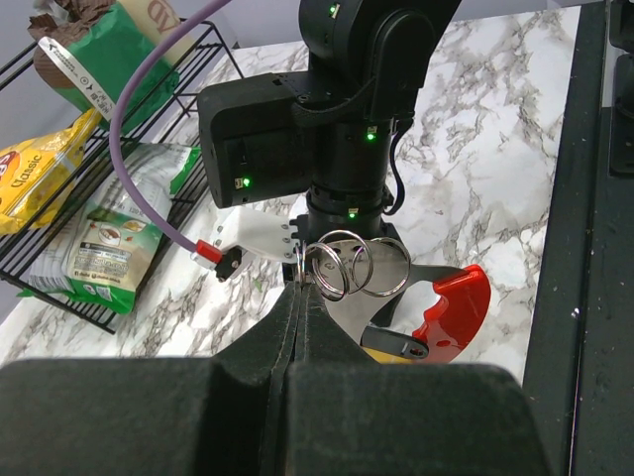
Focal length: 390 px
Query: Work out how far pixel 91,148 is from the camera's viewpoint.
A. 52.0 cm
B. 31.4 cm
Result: A
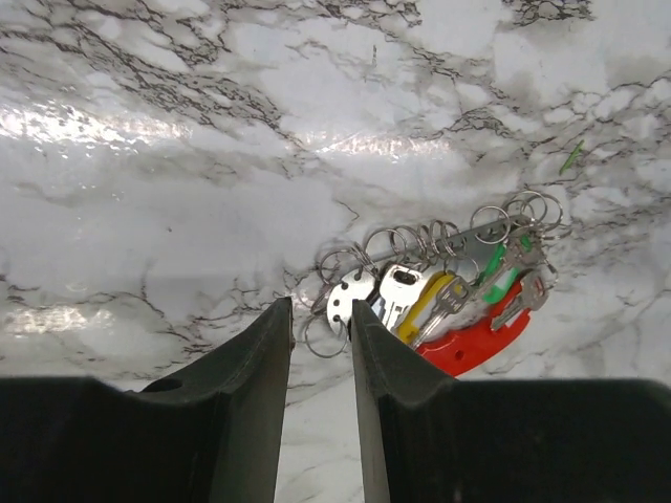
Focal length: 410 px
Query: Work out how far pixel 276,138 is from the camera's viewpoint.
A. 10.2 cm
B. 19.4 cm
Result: B
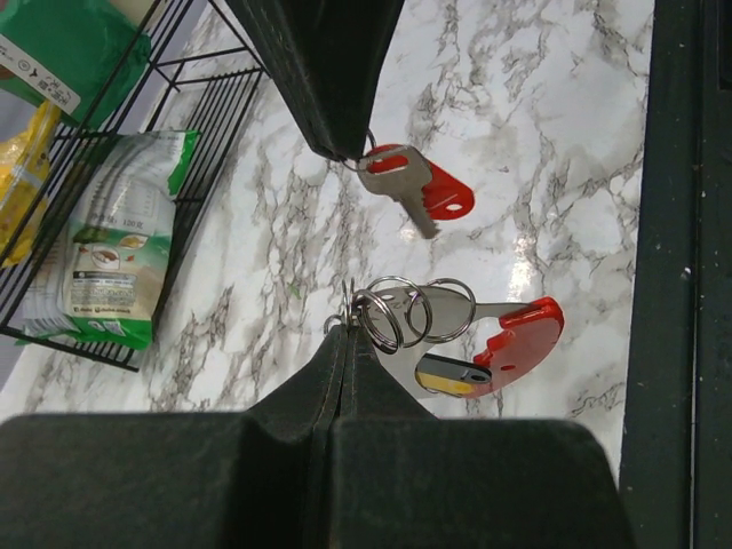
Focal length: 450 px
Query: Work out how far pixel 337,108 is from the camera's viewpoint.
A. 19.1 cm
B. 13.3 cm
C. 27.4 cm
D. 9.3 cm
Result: B
